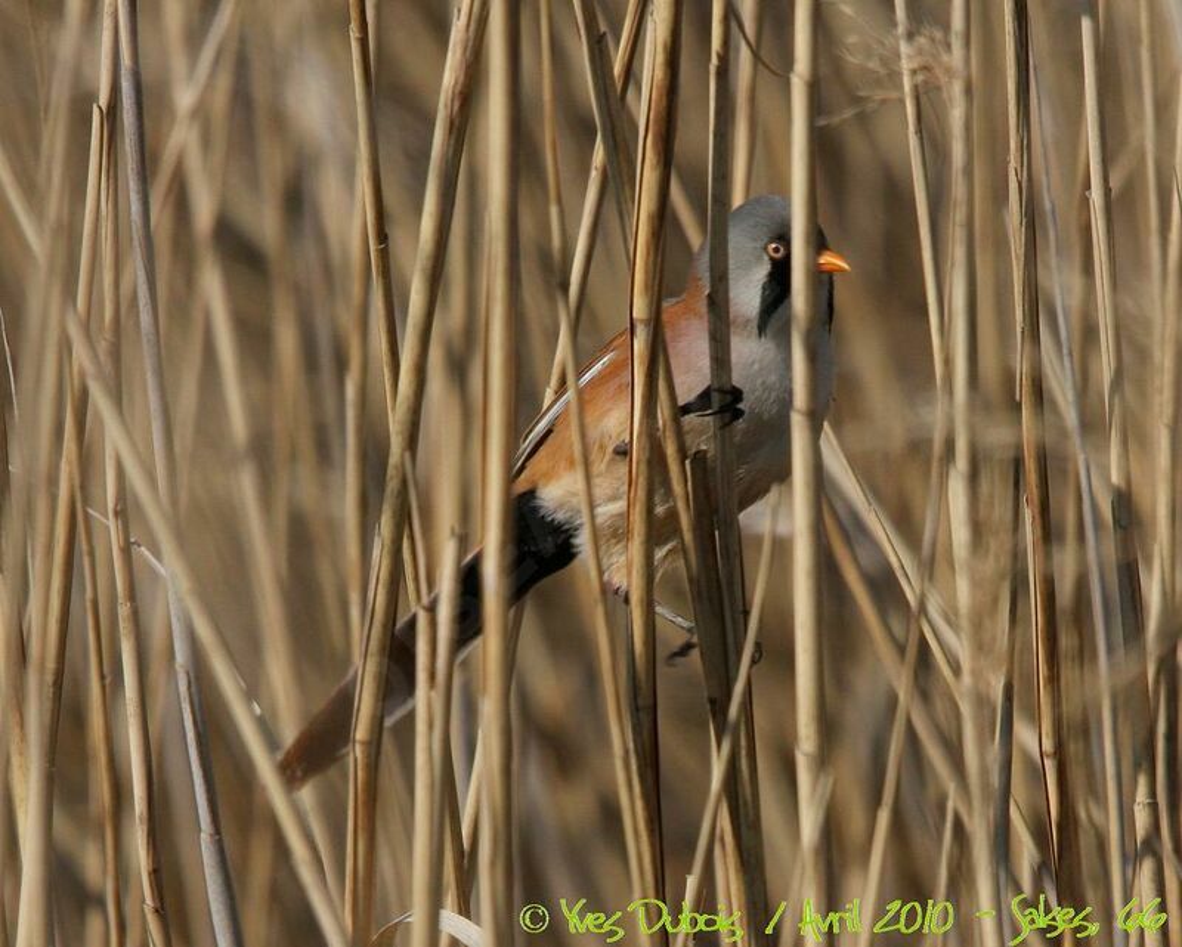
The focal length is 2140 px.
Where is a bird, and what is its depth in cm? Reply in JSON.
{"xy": [607, 448], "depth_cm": 42.8}
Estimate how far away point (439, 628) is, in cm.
29.8
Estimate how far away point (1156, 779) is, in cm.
36.6
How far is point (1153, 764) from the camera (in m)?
0.367
